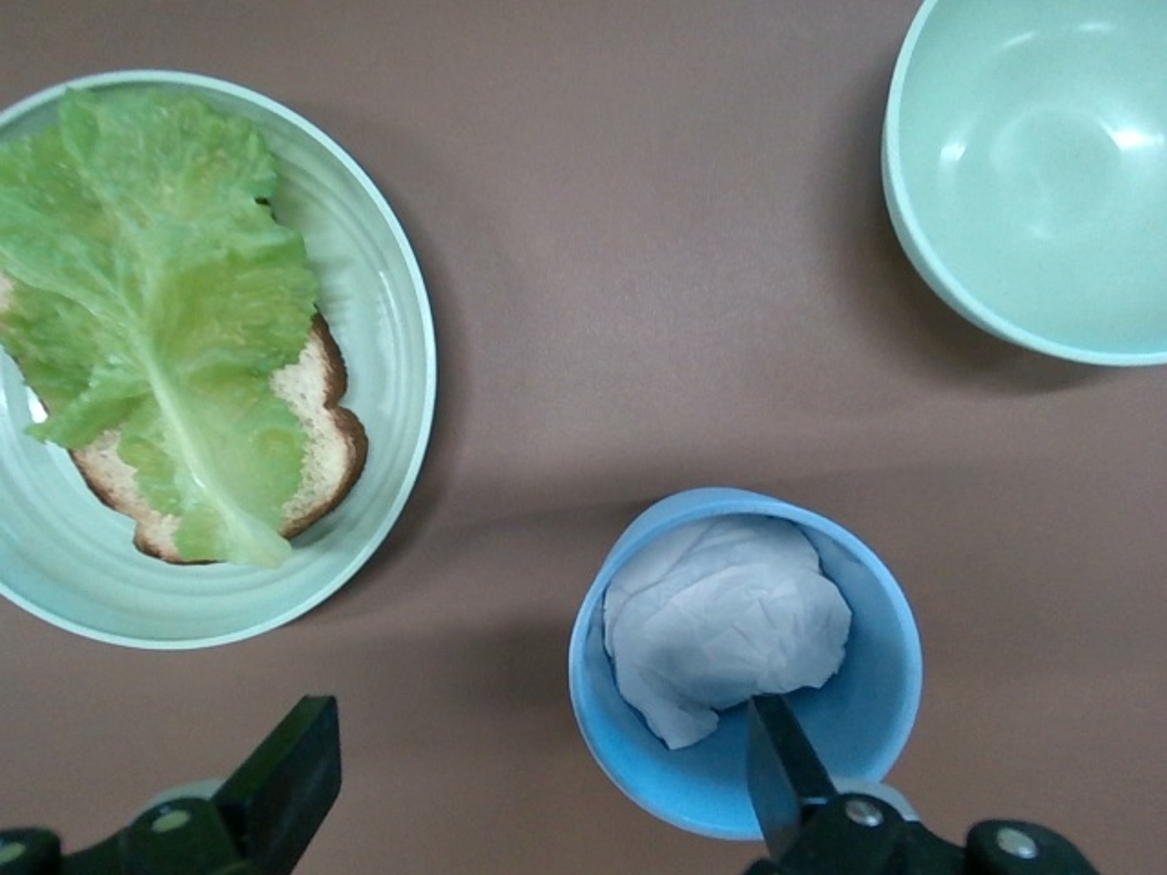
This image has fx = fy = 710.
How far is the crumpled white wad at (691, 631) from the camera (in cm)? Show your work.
True span ≈ 6.7 cm
Edge pixels: (613, 668), (824, 571)
Apparent span = √((824 − 613)² + (668 − 571)²) = 232 px
Distance from the camera = focal length × true span ÷ apparent span = 710 × 6.7 ÷ 232 = 20.5 cm
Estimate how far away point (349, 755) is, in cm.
27.5
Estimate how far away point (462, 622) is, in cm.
26.9
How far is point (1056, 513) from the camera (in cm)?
25.3
